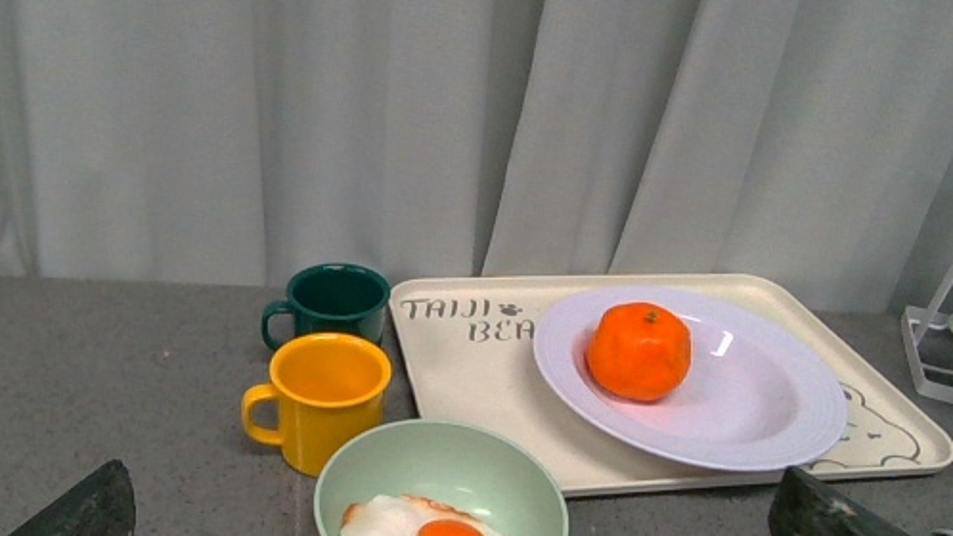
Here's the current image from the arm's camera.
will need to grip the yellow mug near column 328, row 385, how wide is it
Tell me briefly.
The estimated width of the yellow mug near column 328, row 385 is 7.5 centimetres.
